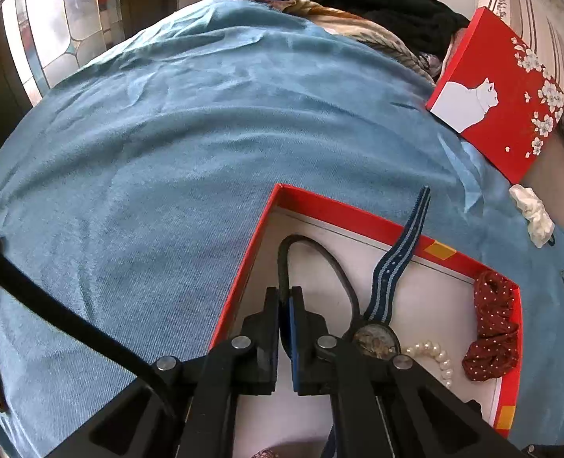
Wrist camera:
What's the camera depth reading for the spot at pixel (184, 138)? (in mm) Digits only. 174
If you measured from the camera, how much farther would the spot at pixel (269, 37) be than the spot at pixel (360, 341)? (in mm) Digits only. 155
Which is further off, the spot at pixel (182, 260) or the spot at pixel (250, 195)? spot at pixel (250, 195)
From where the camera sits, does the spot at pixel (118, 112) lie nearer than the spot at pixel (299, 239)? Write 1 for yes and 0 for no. 0
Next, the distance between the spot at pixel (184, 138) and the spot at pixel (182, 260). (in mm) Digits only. 101
